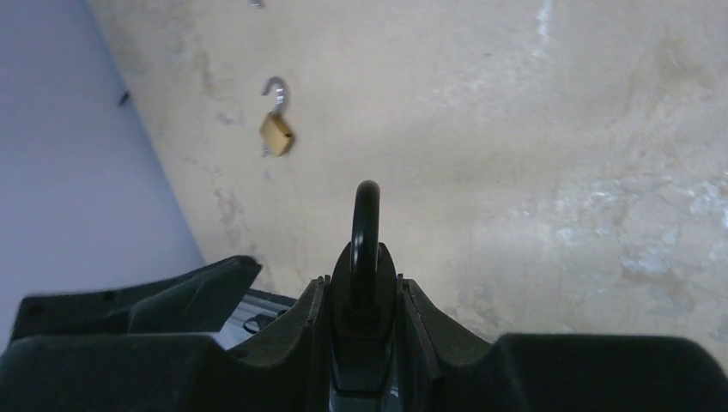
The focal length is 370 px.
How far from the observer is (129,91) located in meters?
0.637

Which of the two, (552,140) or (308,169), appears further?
(308,169)

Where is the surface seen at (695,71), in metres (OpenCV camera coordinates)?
(0.149, -0.064, 0.169)

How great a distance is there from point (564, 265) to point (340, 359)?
0.186 meters

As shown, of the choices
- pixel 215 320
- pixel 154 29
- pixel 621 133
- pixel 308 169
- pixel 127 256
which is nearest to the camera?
pixel 621 133

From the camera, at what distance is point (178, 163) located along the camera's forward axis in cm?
61.3

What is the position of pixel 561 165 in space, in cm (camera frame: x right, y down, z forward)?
(11.5, -2.8, 22.3)

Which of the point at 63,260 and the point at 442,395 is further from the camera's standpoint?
the point at 63,260

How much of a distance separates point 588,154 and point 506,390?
211 millimetres

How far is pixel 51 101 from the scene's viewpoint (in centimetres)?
59.4

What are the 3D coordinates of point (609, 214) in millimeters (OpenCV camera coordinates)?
(140, 2, 217)

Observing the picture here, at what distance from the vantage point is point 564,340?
3.4 centimetres

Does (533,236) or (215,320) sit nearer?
(215,320)

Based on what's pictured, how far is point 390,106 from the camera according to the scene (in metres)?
0.289

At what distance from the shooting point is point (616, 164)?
0.204 meters

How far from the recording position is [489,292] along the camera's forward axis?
0.972 feet

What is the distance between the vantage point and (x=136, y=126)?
26.67 inches

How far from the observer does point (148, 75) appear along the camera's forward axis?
21.97 inches

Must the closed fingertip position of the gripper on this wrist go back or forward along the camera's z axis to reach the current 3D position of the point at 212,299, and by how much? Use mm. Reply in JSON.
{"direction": "forward", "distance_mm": 56}

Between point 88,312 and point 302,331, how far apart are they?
173 mm

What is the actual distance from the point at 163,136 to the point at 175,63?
0.165 m

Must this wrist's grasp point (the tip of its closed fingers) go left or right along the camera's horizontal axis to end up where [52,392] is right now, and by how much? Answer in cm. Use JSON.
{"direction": "left", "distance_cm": 2.5}

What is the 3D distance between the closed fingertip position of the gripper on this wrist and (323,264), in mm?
303

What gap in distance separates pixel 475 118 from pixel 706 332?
0.181 meters

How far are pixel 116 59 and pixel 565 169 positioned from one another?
71.3 centimetres

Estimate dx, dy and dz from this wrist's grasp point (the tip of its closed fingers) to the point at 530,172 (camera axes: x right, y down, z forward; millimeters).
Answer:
(104, -51, 89)

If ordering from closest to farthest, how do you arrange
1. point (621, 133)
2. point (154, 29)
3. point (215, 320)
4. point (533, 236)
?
point (621, 133), point (215, 320), point (533, 236), point (154, 29)
